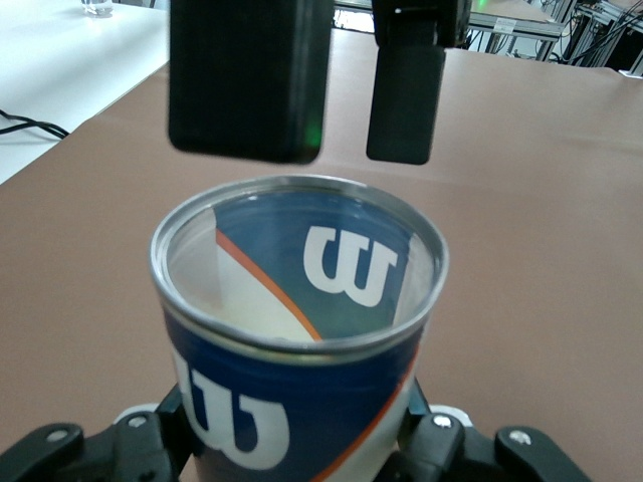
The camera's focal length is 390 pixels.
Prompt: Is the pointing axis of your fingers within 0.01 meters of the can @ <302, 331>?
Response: Nope.

